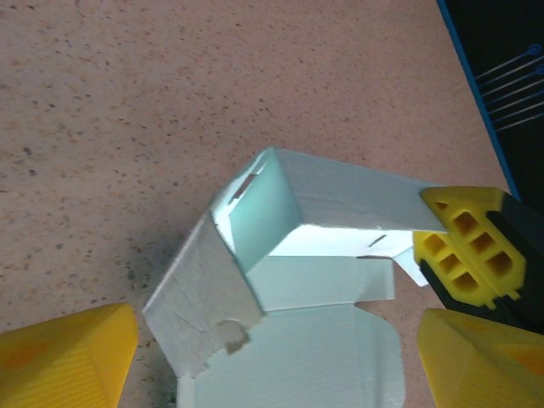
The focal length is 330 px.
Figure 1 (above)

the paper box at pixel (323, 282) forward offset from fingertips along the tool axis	139 mm
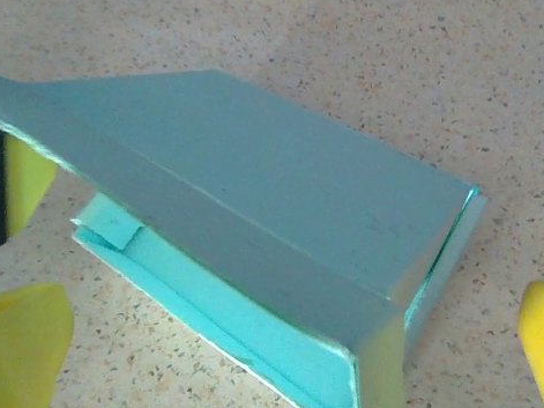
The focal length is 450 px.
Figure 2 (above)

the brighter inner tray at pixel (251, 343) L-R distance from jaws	Left 18 mm
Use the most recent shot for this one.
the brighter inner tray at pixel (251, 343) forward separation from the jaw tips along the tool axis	71 mm
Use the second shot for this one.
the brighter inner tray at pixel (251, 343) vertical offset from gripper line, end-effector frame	Down 98 mm
